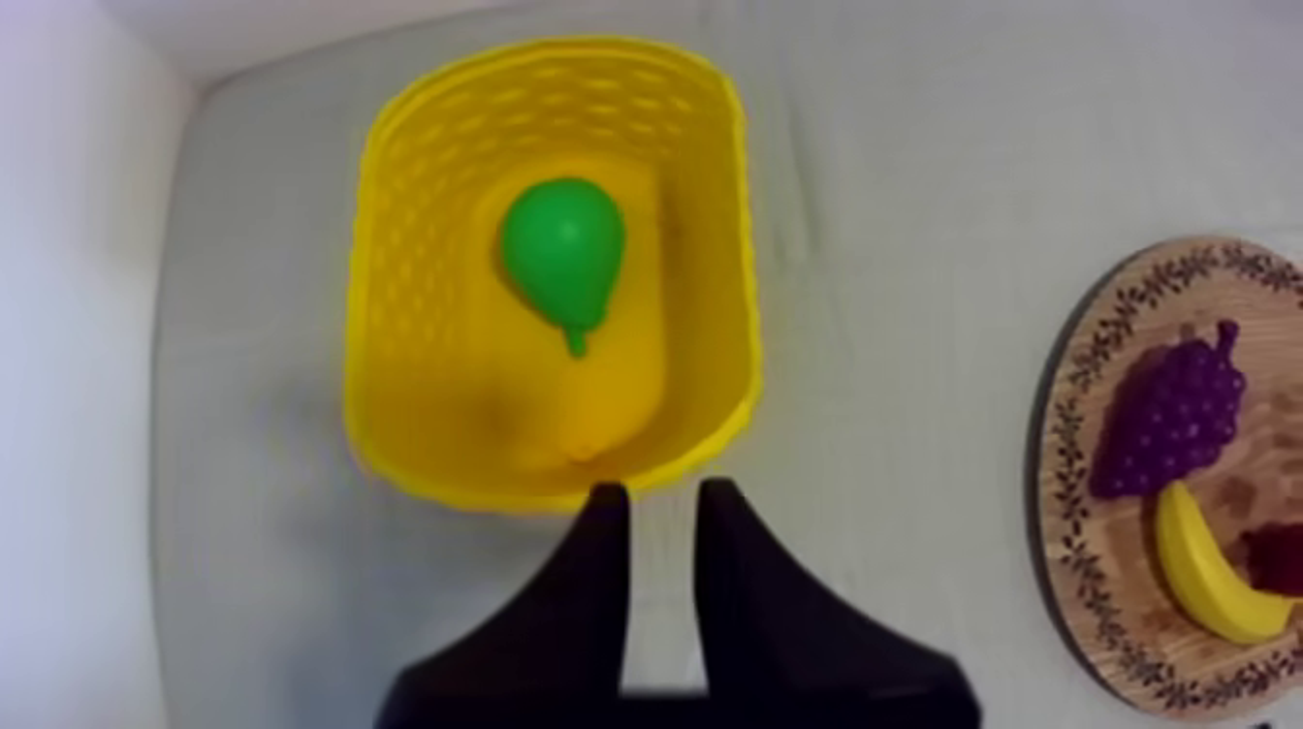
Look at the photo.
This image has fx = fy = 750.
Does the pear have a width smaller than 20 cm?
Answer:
yep
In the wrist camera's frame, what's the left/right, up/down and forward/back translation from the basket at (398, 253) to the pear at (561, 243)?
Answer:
8.7 cm to the right, 0.4 cm up and 0.6 cm forward
